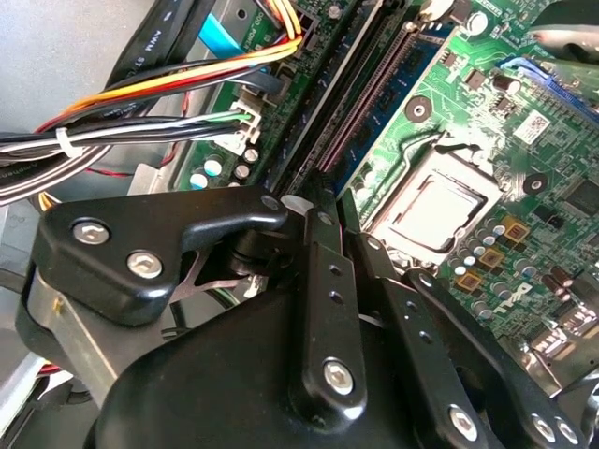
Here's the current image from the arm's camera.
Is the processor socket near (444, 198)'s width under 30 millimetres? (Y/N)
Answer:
N
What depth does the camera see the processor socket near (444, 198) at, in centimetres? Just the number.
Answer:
18.1
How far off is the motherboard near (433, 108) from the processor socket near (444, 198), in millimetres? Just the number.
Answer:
44
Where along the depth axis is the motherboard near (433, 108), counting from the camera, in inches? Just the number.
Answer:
6.4
